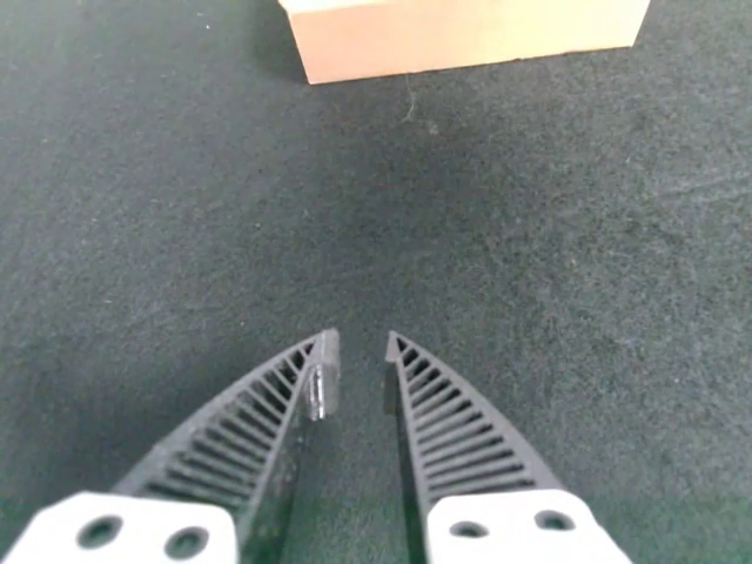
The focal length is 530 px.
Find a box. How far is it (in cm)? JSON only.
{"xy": [470, 37], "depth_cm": 23.5}
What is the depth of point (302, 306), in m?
0.19
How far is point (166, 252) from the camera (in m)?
0.21
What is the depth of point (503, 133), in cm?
22.0
